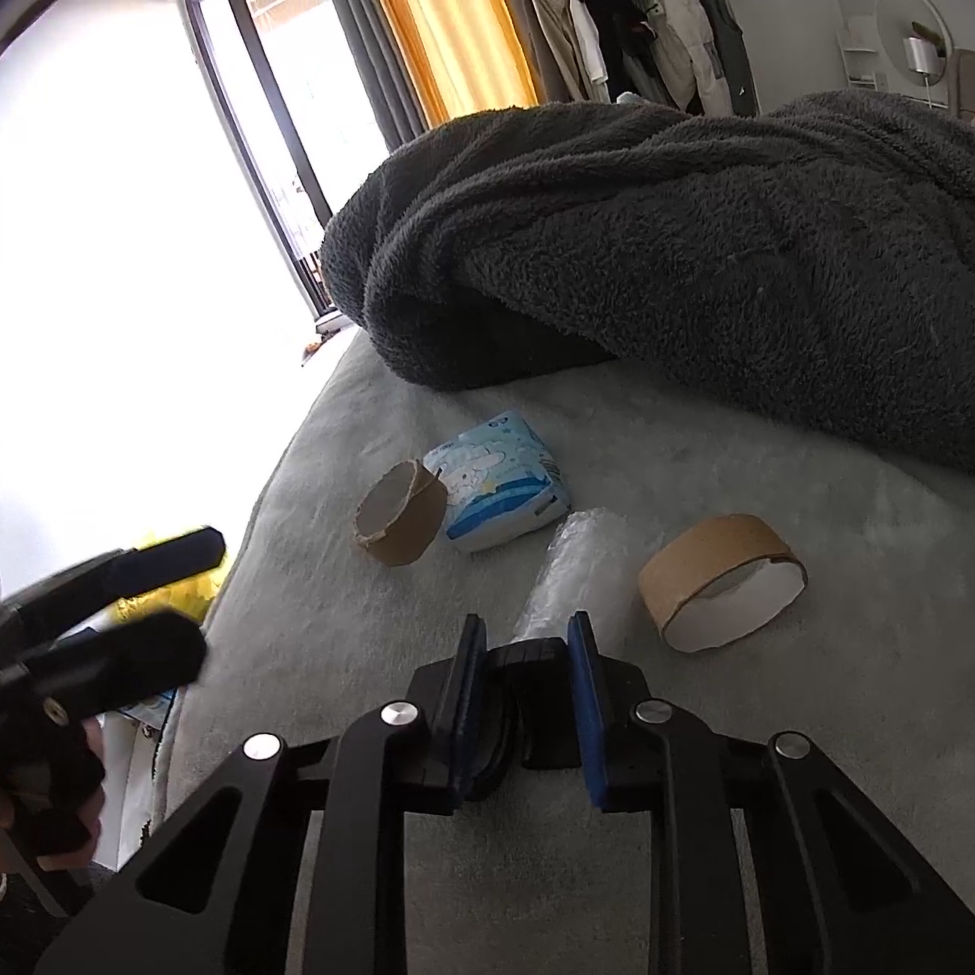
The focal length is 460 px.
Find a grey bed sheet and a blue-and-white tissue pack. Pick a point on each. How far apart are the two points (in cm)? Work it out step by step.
Grey bed sheet: at (883, 668), depth ~ 11.4 cm
Blue-and-white tissue pack: at (499, 475), depth ~ 20.4 cm
Difference in the image plane ~ 15.0 cm
Depth difference = 20.4 - 11.4 = 9.0 cm
Distance = sqrt(difference in the image plane**2 + depth difference**2) = sqrt(15.0**2 + 9.0**2) = 17.5 cm
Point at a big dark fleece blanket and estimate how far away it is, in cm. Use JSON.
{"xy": [871, 268], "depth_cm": 15.0}
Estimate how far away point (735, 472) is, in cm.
20.4
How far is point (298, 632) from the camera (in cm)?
18.7
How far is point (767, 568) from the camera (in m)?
0.15
